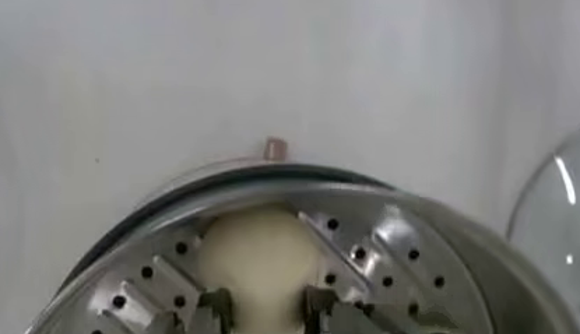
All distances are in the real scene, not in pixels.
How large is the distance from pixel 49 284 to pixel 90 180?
95mm

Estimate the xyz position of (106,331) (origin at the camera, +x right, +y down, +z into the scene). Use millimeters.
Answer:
(-105, 95, 253)

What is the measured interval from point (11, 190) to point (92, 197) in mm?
65

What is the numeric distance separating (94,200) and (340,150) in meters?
0.22

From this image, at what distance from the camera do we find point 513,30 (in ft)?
1.48

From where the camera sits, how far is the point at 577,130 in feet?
1.55

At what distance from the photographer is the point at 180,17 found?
0.38 meters

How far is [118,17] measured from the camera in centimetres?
36.8

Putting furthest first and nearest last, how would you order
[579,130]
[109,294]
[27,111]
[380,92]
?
[579,130] → [380,92] → [27,111] → [109,294]

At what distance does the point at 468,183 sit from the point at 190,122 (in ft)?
0.87

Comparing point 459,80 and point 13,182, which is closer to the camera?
point 13,182

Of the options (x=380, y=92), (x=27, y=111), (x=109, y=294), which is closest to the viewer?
(x=109, y=294)

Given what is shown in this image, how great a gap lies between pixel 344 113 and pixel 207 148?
125 millimetres

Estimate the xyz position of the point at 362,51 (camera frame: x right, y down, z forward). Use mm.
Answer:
(62, -101, 420)

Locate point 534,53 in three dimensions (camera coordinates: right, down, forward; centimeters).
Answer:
(22.6, -10.4, 45.8)

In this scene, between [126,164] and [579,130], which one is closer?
[126,164]

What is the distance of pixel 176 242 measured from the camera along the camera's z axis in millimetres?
258

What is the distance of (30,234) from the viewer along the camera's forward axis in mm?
362

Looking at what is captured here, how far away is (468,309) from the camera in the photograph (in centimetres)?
28.0

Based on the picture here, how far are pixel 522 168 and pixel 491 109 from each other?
0.07 meters

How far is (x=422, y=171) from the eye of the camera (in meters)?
0.44

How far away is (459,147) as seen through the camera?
0.45 meters

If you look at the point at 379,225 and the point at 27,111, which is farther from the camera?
the point at 27,111
